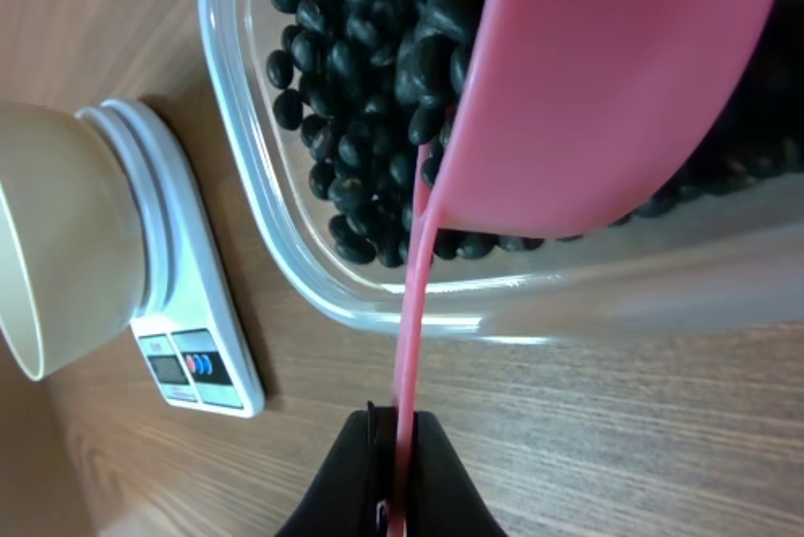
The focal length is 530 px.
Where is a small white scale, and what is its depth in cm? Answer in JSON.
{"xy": [185, 326], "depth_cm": 33.7}
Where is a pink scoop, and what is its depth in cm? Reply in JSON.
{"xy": [618, 34], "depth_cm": 7.0}
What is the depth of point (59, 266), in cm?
25.7
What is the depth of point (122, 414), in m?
0.605
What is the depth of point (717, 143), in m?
0.090
